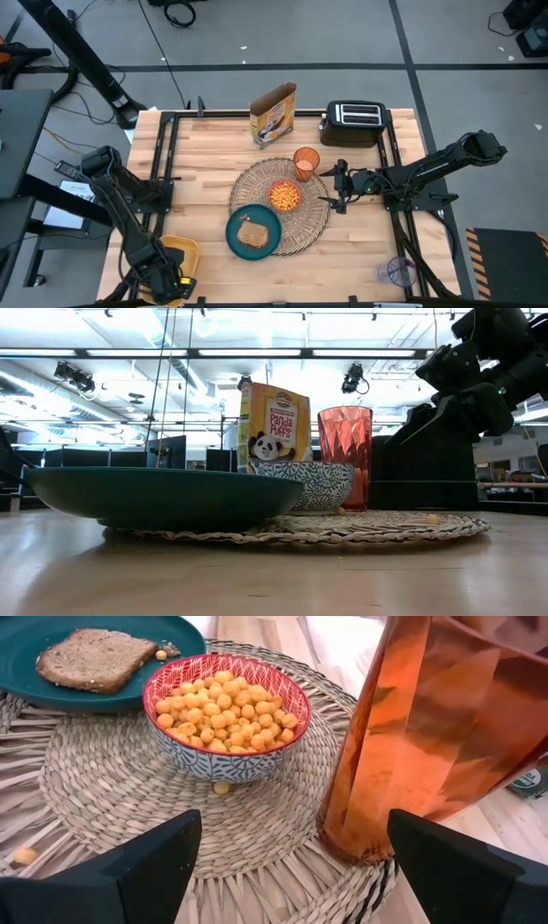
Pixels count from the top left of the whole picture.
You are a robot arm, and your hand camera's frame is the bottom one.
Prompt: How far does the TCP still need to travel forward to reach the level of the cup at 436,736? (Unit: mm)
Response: 16 mm

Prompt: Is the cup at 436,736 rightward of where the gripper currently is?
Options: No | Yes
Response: Yes

